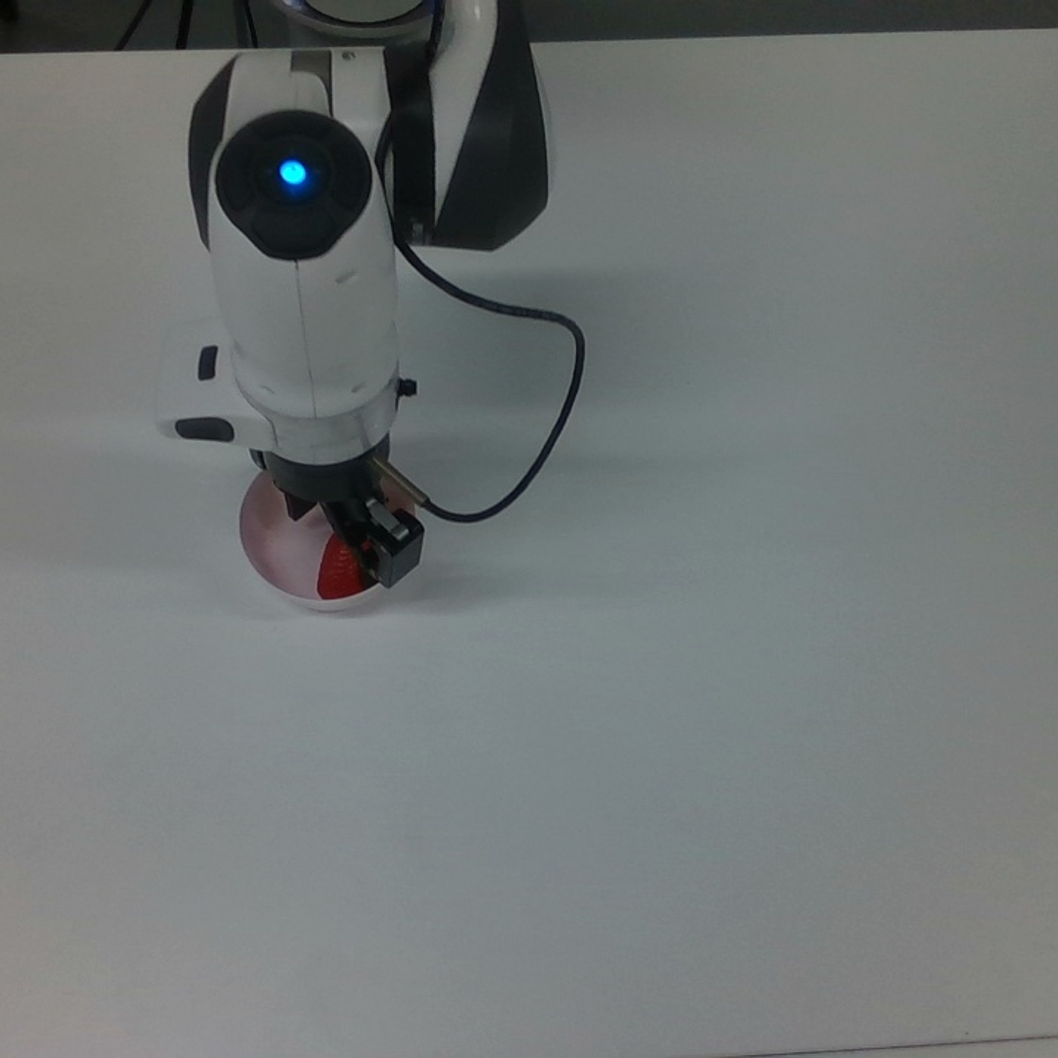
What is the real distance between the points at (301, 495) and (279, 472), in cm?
2.0
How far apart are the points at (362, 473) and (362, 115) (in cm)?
20.2
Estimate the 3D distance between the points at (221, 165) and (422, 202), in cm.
11.6
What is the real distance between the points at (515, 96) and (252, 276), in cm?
16.5
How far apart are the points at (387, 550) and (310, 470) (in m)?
0.076
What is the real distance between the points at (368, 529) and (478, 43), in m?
0.299
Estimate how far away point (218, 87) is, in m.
0.644
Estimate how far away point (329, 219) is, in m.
0.563
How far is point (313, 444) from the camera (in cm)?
68.4
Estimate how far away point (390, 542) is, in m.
0.766
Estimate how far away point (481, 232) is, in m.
0.669
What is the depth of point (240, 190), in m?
0.564
